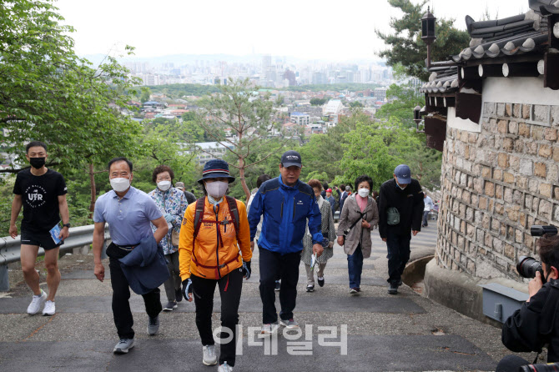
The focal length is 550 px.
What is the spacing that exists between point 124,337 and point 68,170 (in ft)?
32.1

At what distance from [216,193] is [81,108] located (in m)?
9.59

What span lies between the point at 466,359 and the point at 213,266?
2.24 metres

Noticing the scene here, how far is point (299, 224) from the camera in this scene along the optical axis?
5.14 m

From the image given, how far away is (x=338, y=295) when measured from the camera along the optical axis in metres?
7.29

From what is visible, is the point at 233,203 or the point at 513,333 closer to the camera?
the point at 513,333

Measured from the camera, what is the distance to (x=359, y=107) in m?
74.4

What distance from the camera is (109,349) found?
4.80m

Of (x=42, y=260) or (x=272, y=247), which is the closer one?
(x=272, y=247)

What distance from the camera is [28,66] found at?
39.7 feet

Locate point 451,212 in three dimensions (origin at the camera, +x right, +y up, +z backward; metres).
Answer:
(2.47, -0.38, -7.85)

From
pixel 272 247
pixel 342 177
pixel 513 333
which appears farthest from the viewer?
pixel 342 177

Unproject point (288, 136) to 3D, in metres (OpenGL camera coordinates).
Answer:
(0.77, 4.37, -48.19)

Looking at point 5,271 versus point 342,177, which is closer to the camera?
point 5,271

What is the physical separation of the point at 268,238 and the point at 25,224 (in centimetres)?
262

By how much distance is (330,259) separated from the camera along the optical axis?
37.6 feet

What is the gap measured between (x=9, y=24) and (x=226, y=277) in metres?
10.4

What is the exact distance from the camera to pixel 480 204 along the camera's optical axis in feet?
21.8

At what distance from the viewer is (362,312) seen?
6.21 meters

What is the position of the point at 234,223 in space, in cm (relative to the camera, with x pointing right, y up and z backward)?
(-36, -30, -436)

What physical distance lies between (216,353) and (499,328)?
9.98 ft

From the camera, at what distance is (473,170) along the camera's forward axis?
22.7 ft

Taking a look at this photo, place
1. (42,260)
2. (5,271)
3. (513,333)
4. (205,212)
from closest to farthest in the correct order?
(513,333) → (205,212) → (5,271) → (42,260)
